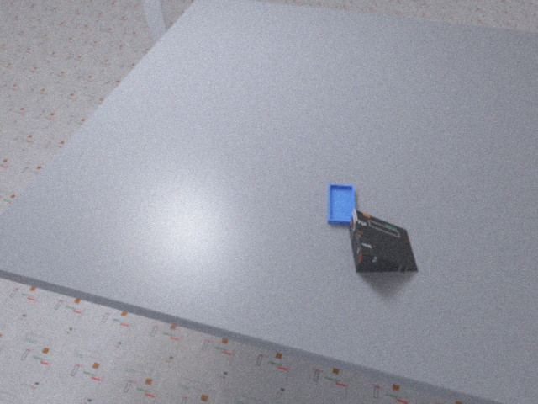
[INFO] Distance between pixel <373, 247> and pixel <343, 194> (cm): 15.2
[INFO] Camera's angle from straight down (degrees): 41
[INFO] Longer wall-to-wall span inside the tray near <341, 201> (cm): 7.8
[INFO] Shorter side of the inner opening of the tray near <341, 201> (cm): 3.9
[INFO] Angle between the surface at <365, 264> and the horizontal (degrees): 90
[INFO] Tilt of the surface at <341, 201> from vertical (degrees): 90
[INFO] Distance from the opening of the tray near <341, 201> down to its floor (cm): 0.8
